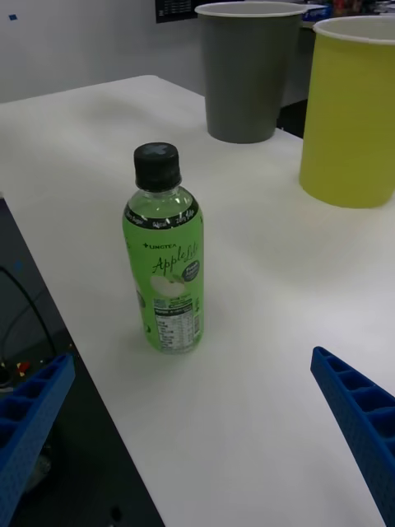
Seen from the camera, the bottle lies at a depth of 9.7 in.
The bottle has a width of 2.3 in.
